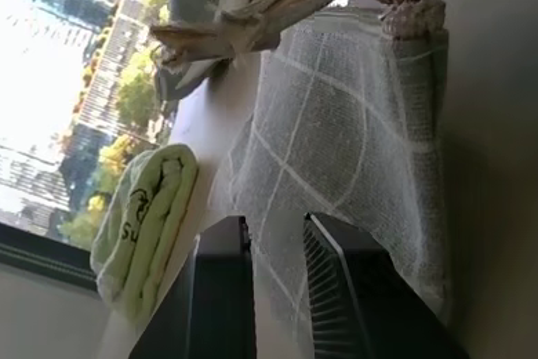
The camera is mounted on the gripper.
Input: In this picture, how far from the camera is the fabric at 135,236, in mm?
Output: around 428 millimetres
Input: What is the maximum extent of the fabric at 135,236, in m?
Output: around 0.135 metres
